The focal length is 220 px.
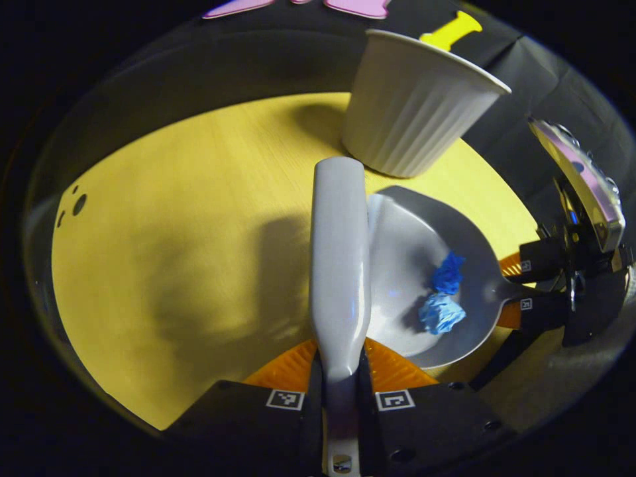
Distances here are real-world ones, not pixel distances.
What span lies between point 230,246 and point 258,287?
2.49 inches

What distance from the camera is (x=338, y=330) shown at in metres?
0.11

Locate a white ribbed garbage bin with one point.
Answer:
(412,109)

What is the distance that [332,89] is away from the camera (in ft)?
1.27

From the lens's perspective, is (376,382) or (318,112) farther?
(318,112)

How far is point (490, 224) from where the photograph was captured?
297 mm

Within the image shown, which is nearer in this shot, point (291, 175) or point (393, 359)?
point (393, 359)

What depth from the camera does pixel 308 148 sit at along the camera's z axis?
0.32 metres

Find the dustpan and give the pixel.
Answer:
[409,265]

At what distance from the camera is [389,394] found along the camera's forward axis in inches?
2.53

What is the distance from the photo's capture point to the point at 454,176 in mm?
338

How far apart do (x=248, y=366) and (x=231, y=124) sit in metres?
0.44

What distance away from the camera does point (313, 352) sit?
11.7 centimetres

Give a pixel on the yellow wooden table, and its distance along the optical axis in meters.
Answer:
(183, 232), 0.235 meters

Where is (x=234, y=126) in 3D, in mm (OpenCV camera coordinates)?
(-167, -240, 330)

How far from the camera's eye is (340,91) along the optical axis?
0.40 m

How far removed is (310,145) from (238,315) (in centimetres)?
30.1

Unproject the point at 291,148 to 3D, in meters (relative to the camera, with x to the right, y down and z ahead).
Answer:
(-0.046, -0.166, 0.314)

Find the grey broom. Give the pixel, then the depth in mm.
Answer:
(338, 265), 121 mm

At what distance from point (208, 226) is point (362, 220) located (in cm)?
19.4

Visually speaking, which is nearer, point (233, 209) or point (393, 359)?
point (393, 359)
